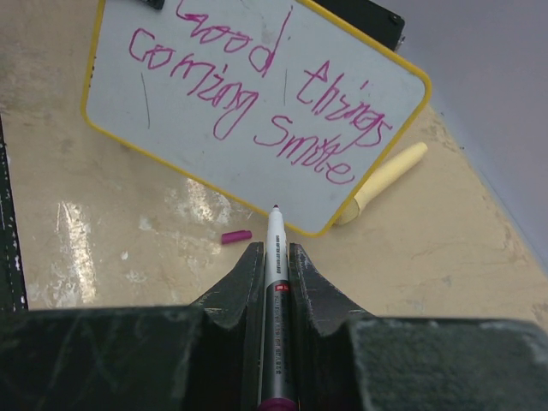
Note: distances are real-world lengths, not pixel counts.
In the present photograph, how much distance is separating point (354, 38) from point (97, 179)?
36.3 cm

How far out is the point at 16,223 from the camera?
40.1 centimetres

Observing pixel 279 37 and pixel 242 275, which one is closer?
pixel 242 275

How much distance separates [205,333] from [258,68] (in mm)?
305

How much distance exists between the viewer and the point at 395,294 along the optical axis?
47.0cm

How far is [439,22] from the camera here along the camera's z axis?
24.77 inches

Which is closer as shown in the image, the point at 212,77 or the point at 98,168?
the point at 212,77

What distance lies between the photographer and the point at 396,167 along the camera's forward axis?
1.725 feet

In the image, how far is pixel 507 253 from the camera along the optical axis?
1.787ft

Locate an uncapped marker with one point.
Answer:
(276, 283)

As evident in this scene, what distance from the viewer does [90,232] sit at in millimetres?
416

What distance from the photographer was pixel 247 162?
352 millimetres

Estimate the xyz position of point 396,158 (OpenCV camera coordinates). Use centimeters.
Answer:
(18.6, -8.3, 53.9)

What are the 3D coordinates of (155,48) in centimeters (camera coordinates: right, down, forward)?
(-11.4, -14.8, 30.4)

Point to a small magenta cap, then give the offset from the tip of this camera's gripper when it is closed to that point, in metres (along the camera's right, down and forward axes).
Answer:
(237, 237), offset (-0.056, 0.018, 0.298)

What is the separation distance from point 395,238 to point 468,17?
41.4 centimetres

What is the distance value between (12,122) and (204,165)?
1.012ft

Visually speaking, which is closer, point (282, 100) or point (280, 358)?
point (280, 358)

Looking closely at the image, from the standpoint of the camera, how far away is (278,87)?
311mm
